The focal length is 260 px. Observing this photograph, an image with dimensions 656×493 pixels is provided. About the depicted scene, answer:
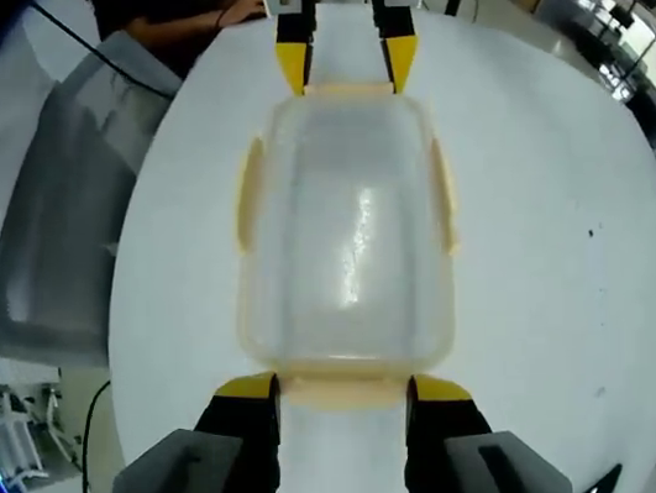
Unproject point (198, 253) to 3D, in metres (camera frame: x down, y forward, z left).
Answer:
(0.006, 0.226, 0.123)

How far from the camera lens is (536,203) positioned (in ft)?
0.718

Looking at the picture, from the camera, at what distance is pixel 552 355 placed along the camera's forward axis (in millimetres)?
173

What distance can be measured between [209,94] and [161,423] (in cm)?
40.3

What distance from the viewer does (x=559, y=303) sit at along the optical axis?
0.615ft

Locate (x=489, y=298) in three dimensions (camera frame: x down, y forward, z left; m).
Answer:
(0.044, 0.197, -0.143)

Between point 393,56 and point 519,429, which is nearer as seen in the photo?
point 393,56

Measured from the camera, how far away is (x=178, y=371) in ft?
0.645

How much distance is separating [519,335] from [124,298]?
0.404 meters

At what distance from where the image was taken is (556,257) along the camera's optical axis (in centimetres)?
20.1

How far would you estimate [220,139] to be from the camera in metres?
0.263

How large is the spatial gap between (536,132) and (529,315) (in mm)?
249

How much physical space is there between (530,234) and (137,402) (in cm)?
45.2

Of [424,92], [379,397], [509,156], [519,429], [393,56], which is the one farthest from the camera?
[424,92]

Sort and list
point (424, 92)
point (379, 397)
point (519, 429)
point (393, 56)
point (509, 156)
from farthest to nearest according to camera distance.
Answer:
point (424, 92) → point (509, 156) → point (519, 429) → point (393, 56) → point (379, 397)

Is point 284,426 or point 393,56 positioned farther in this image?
point 284,426

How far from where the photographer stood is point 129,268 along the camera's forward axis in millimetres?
229

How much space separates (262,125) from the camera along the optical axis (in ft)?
0.863

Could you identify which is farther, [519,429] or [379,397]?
[519,429]

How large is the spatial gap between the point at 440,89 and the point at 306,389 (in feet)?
1.139

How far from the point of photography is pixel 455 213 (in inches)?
8.66

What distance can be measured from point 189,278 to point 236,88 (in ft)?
0.820

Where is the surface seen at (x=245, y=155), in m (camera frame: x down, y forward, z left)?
(-0.096, 0.253, 0.087)
